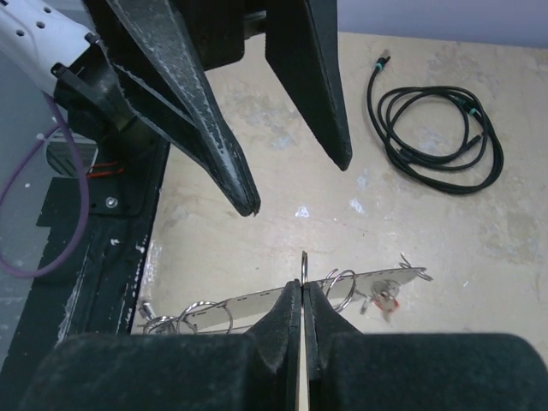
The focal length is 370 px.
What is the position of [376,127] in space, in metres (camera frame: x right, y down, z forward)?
(0.143, -0.109, 0.507)

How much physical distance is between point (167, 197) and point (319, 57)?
37.4 cm

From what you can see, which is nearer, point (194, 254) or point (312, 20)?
point (312, 20)

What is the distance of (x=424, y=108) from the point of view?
541 millimetres

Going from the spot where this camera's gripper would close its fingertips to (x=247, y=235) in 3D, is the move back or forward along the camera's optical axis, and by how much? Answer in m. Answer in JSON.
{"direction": "forward", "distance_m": 0.307}

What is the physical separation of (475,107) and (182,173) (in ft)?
1.41

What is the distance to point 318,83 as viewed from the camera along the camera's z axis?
14.6 centimetres

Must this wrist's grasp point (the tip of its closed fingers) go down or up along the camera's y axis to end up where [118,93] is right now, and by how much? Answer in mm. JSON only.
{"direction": "up", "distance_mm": 140}

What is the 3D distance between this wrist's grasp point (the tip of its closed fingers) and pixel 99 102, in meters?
0.32

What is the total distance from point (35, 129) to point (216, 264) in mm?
309

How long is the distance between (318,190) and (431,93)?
0.24 m

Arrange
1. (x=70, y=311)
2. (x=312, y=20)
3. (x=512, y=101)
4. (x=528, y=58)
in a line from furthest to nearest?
(x=528, y=58)
(x=512, y=101)
(x=70, y=311)
(x=312, y=20)

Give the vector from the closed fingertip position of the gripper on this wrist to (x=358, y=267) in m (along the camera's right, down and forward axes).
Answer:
(0.089, 0.045, 0.286)

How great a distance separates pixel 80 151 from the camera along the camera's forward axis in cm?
49.1

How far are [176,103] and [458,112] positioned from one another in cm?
51.5

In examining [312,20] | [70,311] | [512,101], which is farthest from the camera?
[512,101]

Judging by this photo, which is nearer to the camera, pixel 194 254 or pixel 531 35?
pixel 194 254

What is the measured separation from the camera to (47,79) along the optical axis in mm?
366

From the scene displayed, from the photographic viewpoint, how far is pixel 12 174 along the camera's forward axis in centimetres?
48.5

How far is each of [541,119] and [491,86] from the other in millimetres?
90

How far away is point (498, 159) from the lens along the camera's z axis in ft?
1.60

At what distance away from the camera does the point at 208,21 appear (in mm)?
162

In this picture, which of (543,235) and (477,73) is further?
(477,73)

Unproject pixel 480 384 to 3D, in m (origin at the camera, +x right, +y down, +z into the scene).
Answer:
(0.018, 0.015, 0.030)

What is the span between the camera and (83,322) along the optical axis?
40.8cm

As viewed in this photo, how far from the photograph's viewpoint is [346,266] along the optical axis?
17.11 inches

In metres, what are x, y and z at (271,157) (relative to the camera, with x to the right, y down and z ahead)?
(-0.001, -0.065, 0.504)
